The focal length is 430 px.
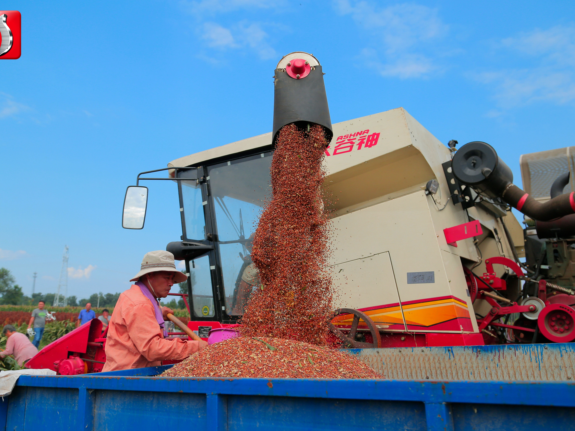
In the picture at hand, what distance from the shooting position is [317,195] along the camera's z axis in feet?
11.4

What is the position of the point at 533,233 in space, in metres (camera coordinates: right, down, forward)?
(4.13, 0.29, 7.17)

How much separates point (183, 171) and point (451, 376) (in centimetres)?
314

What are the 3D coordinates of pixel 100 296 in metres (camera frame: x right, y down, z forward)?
(-27.94, 12.06, 63.24)

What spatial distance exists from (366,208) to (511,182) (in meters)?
1.61

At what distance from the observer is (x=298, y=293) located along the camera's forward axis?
3.08 meters

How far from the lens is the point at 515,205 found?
4.45 metres

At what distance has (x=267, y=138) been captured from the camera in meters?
4.10

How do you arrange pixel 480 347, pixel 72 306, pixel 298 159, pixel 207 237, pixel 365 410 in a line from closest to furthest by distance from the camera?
pixel 365 410, pixel 480 347, pixel 298 159, pixel 207 237, pixel 72 306

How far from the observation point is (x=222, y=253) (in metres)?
4.14

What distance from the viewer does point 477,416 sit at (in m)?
1.34

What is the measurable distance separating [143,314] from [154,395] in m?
0.88

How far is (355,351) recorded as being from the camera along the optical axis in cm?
308

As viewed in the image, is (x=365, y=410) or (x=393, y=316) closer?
(x=365, y=410)

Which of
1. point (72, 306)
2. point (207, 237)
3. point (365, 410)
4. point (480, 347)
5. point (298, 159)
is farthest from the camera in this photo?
point (72, 306)

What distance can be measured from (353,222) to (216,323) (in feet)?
5.54

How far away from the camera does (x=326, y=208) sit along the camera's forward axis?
4.53 metres

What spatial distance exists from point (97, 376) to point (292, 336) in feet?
4.06

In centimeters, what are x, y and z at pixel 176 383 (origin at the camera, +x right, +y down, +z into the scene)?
(-48, 72, 182)

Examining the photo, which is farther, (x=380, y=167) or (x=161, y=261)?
(x=380, y=167)

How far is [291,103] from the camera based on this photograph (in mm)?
3472

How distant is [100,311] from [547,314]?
93.5 ft
